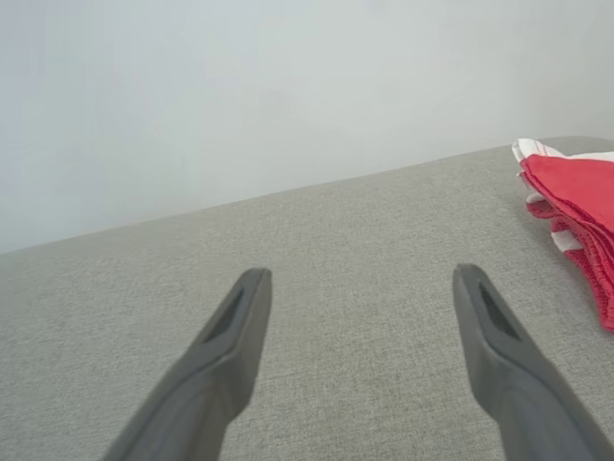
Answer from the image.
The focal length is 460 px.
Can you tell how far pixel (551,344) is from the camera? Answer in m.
0.212 metres
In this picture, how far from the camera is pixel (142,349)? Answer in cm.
28.1 centimetres
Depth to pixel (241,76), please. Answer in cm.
56.8 centimetres
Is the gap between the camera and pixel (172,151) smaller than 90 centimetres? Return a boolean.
true
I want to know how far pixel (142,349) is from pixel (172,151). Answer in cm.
37.5 centimetres
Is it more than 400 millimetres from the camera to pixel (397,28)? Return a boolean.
true
